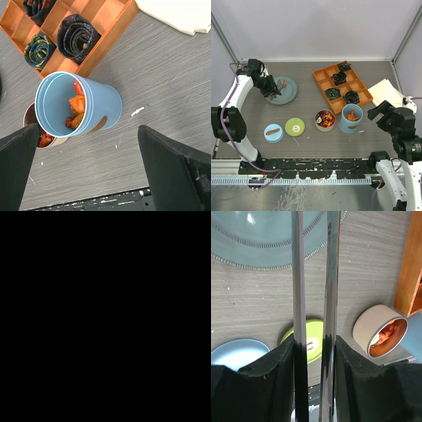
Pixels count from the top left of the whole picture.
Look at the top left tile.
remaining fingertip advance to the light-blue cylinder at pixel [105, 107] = 11.0 centimetres
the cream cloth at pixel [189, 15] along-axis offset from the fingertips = 24.0 centimetres
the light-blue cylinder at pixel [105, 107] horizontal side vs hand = right
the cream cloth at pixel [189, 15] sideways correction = right by 18.0 centimetres
